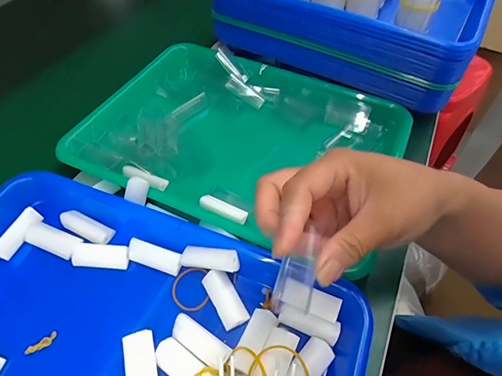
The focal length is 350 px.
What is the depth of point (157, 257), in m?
0.287
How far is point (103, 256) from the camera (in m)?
0.287
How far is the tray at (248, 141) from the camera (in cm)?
40.1
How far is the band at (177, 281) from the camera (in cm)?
28.5
